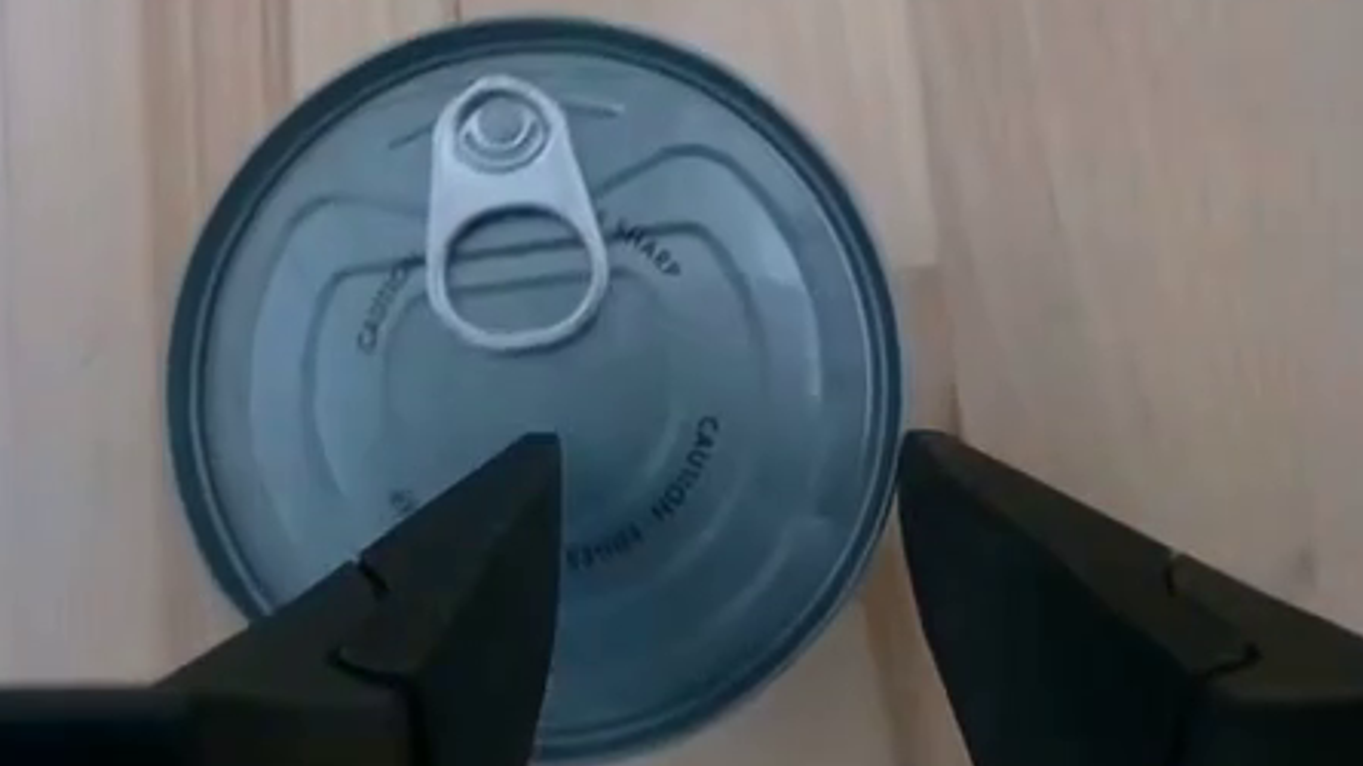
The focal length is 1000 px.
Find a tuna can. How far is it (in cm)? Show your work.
Location: (534, 243)
Edge pixels: (219, 206), (876, 535)
Span in the image = √((876 - 219)² + (535 - 206)²) = 735 px
Real span ≈ 8.3 cm
Distance from the camera = focal length × real span / span in the image = 1000 × 8.3 / 735 = 11.3 cm
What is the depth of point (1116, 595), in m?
0.07
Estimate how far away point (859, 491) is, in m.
0.11
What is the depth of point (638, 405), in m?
0.11
